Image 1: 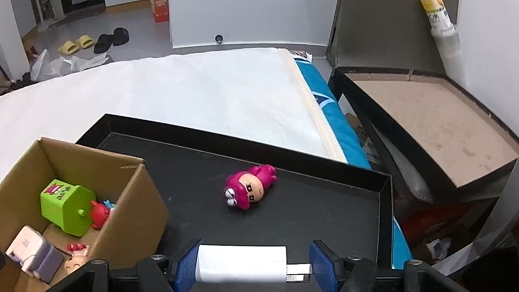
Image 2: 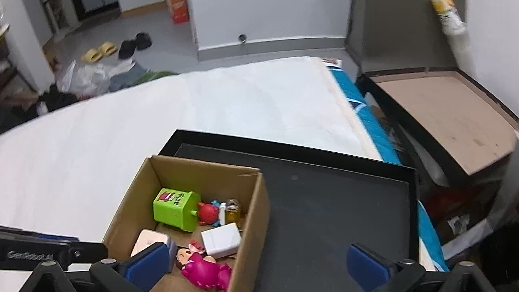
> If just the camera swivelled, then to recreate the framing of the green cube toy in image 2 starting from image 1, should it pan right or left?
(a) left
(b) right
a
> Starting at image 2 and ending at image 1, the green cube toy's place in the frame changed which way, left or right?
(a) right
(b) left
b
